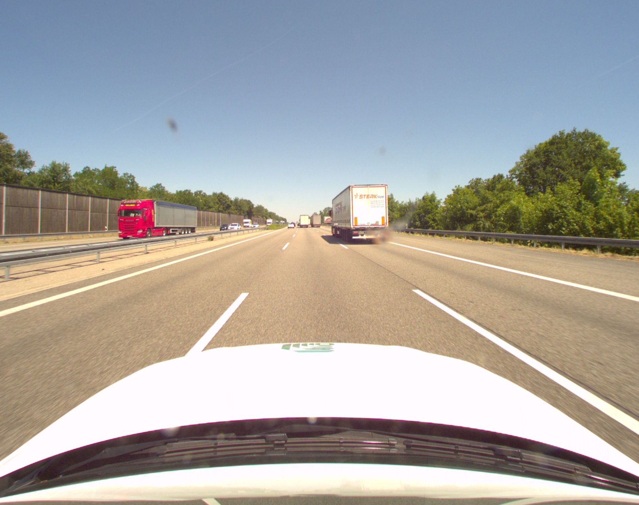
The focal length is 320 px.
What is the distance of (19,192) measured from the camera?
2994cm

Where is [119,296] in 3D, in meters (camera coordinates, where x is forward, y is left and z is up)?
(6.77, 4.24, -0.91)

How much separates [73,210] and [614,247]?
49.5 m

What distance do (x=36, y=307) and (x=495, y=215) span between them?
103 feet

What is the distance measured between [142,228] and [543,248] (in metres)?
33.0

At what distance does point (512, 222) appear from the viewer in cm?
2596

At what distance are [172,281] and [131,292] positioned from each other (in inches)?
54.8

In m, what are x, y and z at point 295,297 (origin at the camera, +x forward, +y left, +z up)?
(6.72, 0.52, -0.89)

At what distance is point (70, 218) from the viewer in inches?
1467

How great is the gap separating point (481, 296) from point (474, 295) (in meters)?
0.17

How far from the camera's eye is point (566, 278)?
28.5 ft

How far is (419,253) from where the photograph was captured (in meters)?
16.0

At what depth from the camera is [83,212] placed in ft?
129

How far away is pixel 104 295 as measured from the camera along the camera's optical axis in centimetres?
684

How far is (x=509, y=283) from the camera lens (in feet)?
26.5

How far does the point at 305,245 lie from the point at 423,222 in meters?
28.6

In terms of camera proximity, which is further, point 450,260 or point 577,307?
point 450,260

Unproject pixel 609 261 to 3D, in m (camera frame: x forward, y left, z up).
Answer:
(12.53, -10.56, -0.26)

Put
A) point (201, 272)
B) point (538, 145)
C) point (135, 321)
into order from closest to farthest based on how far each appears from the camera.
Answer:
point (135, 321)
point (201, 272)
point (538, 145)

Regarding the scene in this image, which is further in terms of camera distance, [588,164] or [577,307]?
[588,164]

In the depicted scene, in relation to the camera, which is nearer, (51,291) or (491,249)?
(51,291)

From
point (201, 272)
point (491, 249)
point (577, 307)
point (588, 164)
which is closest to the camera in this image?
point (577, 307)

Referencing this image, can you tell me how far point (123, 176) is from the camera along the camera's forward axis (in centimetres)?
6038
